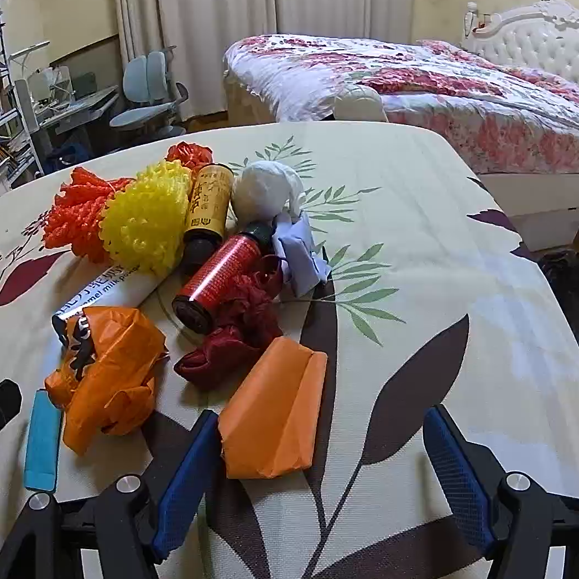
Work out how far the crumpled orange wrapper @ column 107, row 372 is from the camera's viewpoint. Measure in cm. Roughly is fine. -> 11
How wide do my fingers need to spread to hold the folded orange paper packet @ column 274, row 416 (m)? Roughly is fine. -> 0.03
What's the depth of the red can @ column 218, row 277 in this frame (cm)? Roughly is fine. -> 15
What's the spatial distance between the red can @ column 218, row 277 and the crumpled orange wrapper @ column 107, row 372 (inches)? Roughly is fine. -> 3
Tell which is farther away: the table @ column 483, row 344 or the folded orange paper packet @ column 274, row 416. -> table
